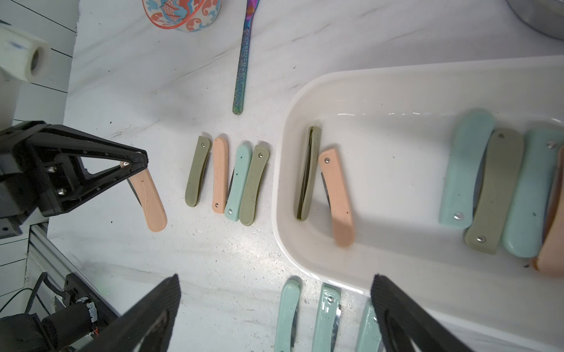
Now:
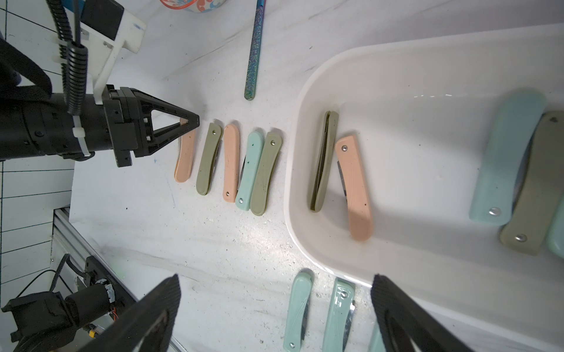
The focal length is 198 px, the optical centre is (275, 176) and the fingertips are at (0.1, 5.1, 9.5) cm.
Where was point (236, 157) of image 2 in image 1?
[225, 169]
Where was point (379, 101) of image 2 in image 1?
[357, 117]
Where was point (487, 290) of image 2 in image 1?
[456, 288]
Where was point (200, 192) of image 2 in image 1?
[189, 204]
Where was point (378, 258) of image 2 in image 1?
[361, 263]
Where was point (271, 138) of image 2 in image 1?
[258, 151]
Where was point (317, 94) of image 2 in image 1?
[301, 110]
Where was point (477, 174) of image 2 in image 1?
[443, 183]
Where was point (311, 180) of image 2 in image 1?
[297, 191]
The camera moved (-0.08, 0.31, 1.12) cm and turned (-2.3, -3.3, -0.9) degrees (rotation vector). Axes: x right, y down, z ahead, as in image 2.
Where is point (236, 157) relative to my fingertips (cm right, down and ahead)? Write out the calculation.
Match in image 1: (225, 169)
Lens distortion: small
Corrected for the turn = (225, 169) rotated by (2.3, 3.3, 0.9) degrees = (237, 160)
Parallax in y = 160 - 157 = 3 px, too small to triangulate
Estimated depth ≈ 26.9 cm
Right of the camera ≈ -5.3 cm
Down from the camera ≈ -2.4 cm
From the fingertips = (right, down, depth) - fingertips = (-5.3, -2.4, 26.9) - (0.1, 5.1, 9.5) = (-5.4, -7.5, 17.4) cm
Between the fingers? no
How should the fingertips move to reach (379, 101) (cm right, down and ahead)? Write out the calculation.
Match in image 1: (357, 117)
Lens distortion: small
Corrected for the turn = (357, 117) rotated by (2.3, 3.3, 0.9) degrees = (373, 108)
Parallax in y = 108 - 101 = 7 px, too small to triangulate
Estimated depth ≈ 19.8 cm
Right of the camera ≈ 10.5 cm
Down from the camera ≈ -6.9 cm
From the fingertips = (right, down, depth) - fingertips = (10.5, -6.9, 19.8) - (0.1, 5.1, 9.5) = (10.4, -12.0, 10.3) cm
Between the fingers? no
